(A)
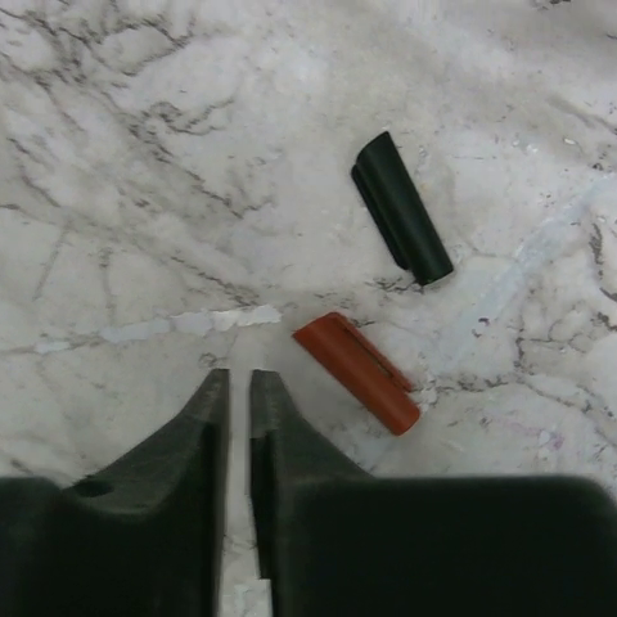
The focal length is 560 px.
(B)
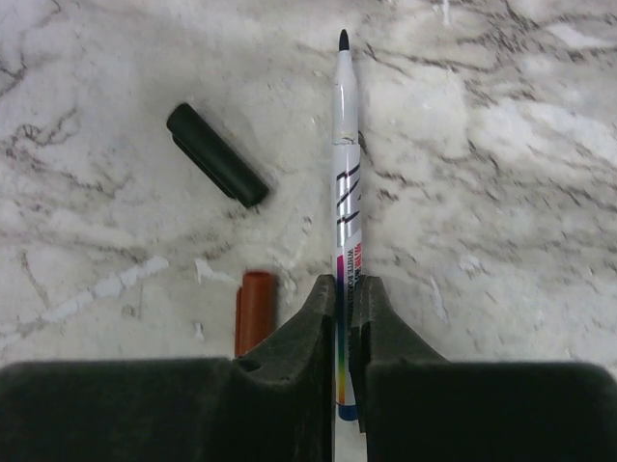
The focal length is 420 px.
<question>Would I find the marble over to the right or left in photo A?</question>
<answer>Left</answer>
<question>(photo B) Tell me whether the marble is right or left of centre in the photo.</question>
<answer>Right</answer>
